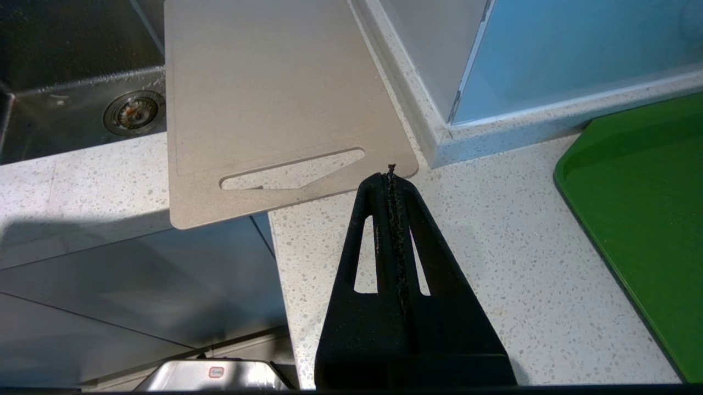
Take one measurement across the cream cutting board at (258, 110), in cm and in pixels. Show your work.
Actual size ≈ 25.3 cm
Edge pixels: (167, 114), (393, 106)
Apparent size = √((393 - 167)² + (114 - 106)²) = 226 px
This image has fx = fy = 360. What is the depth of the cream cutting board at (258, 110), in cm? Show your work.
Depth = focal length · actual size / apparent size = 360 · 25.3 / 226 = 40.3 cm
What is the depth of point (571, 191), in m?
0.338
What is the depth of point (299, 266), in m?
0.312
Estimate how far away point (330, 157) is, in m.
0.364
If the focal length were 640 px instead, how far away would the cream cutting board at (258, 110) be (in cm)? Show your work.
Depth = focal length · actual size / apparent size = 640 · 25.3 / 226 = 71.6 cm
